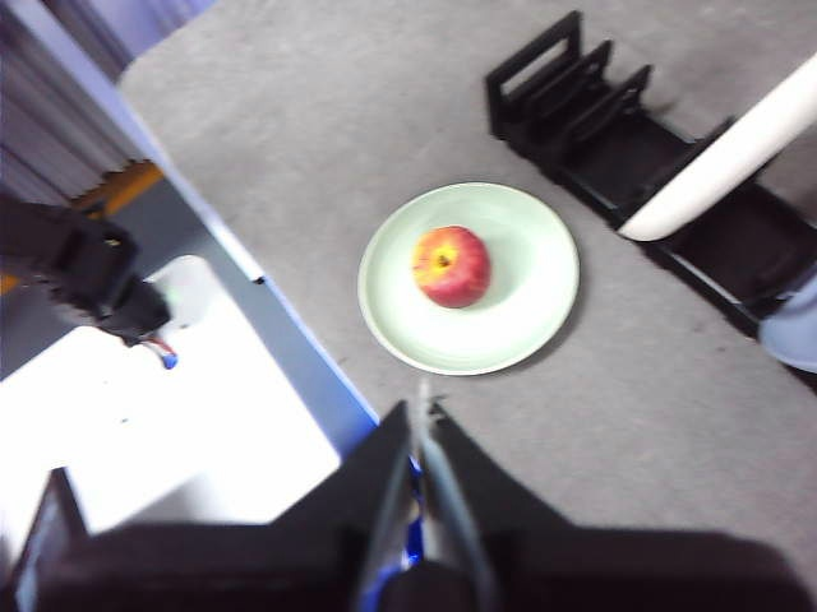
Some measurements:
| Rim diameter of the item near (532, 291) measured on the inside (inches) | 7 in |
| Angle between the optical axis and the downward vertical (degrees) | 27° |
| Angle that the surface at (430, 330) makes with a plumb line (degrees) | 85° |
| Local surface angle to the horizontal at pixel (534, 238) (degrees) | 26° |
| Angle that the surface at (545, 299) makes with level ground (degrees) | 19° |
